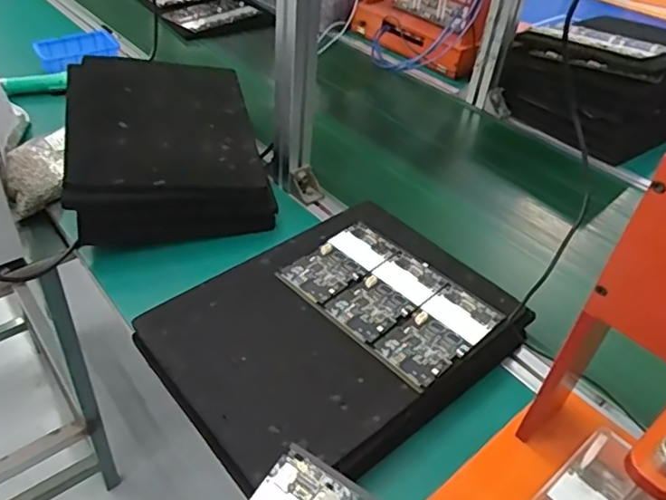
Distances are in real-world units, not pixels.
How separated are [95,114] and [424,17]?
84.0 centimetres

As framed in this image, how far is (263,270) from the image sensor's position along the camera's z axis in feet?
2.102

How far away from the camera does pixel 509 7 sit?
3.207ft

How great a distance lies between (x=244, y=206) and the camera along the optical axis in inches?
29.22

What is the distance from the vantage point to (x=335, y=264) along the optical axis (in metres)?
0.657

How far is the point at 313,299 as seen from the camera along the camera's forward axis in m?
0.617

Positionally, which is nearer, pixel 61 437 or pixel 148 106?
pixel 148 106

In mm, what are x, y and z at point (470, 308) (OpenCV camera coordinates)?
(146, 63, 621)

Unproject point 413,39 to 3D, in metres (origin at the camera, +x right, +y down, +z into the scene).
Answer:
(0.175, -0.459, 1.255)

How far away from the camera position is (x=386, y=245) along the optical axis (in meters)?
0.687

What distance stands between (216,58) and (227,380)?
1061mm

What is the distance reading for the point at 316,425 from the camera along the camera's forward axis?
0.504m

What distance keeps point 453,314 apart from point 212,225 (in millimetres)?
331

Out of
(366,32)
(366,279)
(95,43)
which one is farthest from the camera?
(366,32)

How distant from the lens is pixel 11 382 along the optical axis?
1419 mm

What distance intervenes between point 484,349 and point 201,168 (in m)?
0.409

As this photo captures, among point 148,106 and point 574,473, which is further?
point 148,106

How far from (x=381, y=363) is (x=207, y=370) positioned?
16.8cm

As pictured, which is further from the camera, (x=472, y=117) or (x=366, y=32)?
(x=366, y=32)

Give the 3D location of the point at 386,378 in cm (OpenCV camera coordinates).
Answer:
(5.1, 12.2, 54.8)

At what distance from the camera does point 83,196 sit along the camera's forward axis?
657 millimetres

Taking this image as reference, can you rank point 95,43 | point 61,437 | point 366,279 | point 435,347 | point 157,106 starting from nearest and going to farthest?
point 435,347 → point 366,279 → point 157,106 → point 61,437 → point 95,43

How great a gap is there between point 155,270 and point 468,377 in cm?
39.6
